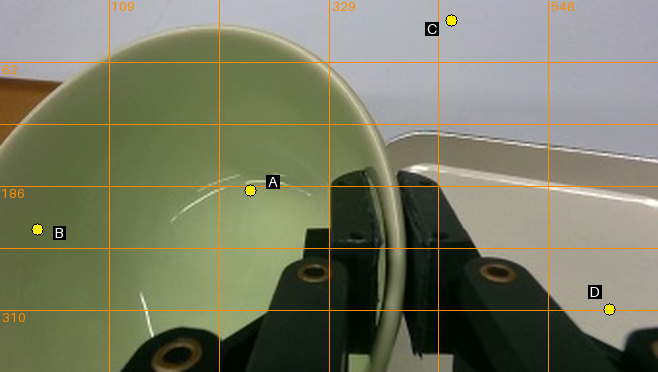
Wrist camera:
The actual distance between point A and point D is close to 14.9 cm.
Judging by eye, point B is 15.3 cm from the camera.
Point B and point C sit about 24.6 cm from each other.
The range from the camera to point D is 15.5 cm.
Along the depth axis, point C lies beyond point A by 8.6 cm.
